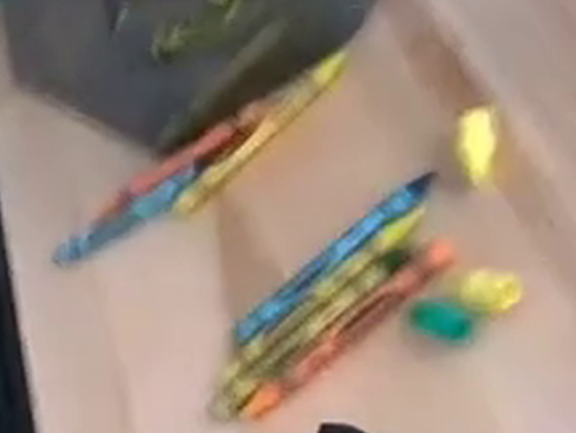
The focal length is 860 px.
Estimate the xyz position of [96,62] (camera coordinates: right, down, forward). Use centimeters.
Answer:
(-10.1, -8.1, 45.5)

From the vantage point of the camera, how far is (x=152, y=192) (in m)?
0.392

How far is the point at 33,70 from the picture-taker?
19.00 inches

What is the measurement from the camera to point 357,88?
0.363 m

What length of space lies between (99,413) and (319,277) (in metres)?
0.112

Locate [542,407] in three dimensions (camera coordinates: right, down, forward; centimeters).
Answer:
(7.4, 5.8, 27.7)

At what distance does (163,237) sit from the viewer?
1.255ft

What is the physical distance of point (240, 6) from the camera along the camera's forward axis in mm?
399

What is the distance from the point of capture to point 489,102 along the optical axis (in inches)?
13.06

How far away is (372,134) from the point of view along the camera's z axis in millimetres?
350

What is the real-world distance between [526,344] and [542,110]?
8.2cm

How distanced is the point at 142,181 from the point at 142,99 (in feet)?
0.156

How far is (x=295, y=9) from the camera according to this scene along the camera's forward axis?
39.6 cm

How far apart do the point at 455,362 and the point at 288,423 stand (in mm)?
62

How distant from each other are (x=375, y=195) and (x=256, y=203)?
0.052 metres

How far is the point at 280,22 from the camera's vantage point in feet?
1.306

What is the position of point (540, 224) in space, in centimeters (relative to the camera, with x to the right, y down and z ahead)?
(7.8, 0.4, 30.3)
